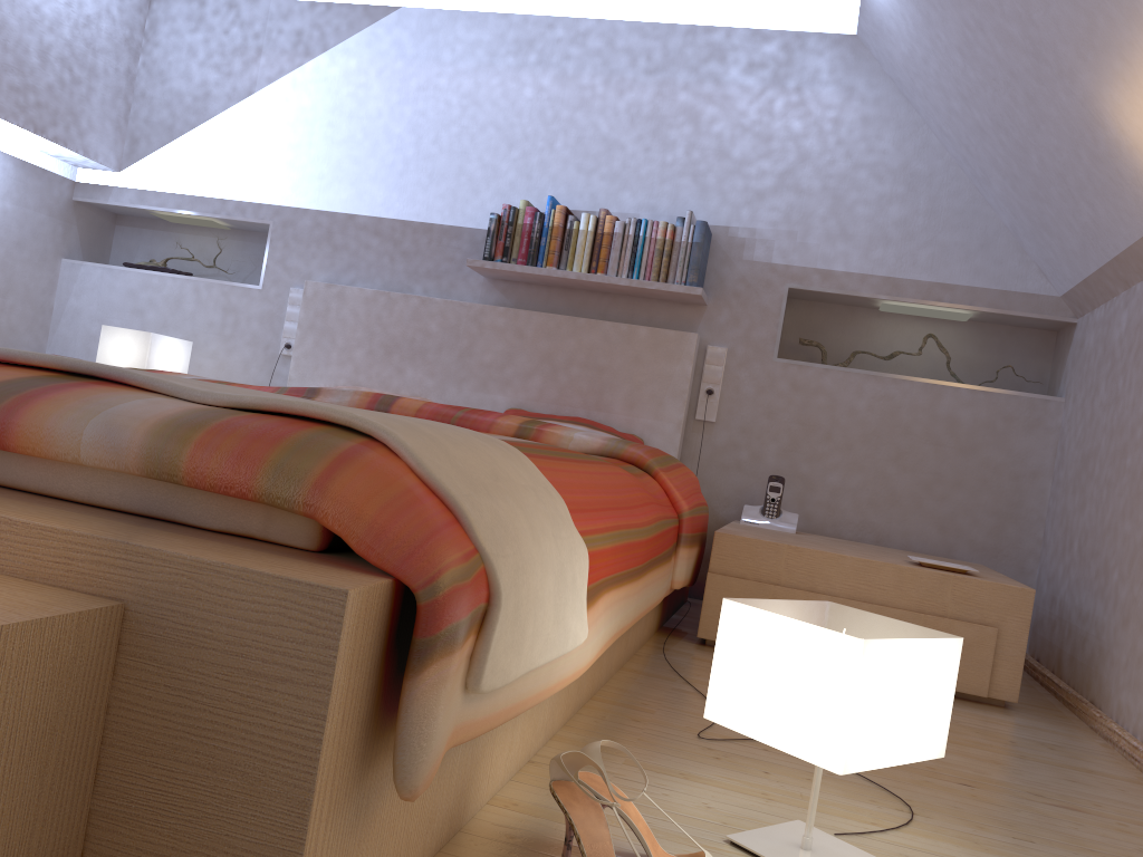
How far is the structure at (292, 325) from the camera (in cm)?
420.7
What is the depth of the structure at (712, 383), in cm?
378.6
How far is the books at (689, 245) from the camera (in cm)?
372.9
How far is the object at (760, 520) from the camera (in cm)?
350.2
